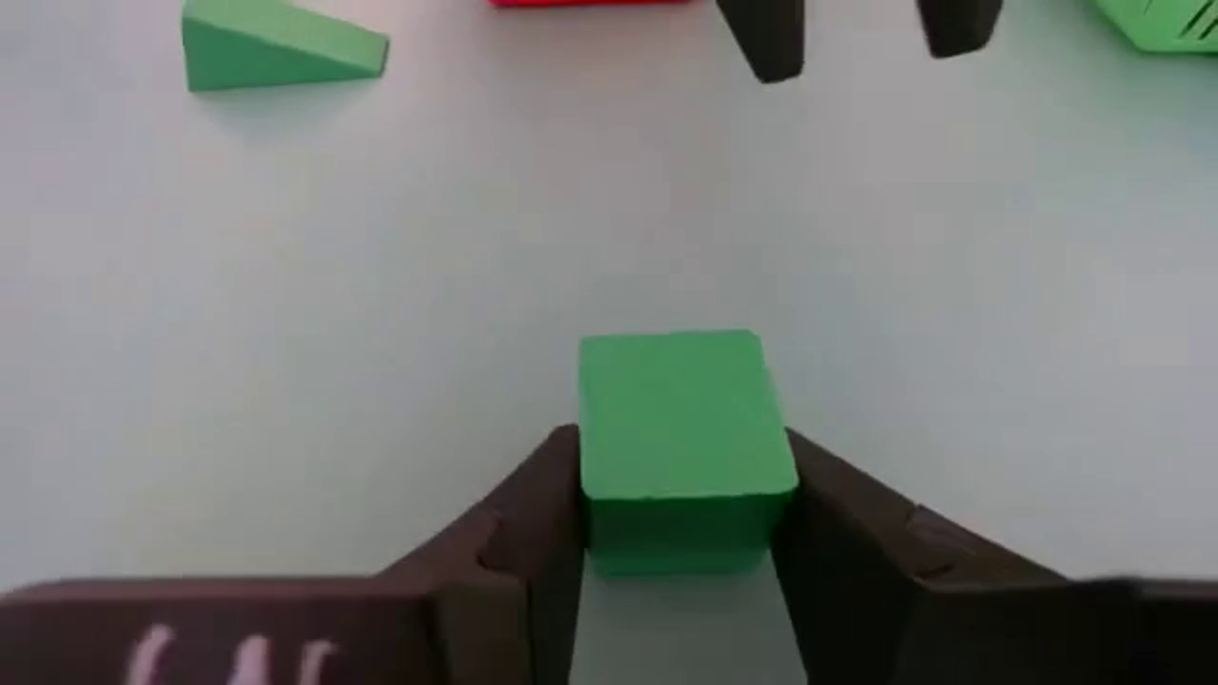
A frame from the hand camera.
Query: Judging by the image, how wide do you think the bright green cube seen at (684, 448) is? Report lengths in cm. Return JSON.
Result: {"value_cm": 3.0}
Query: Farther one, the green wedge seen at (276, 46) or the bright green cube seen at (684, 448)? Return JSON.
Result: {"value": "green wedge"}
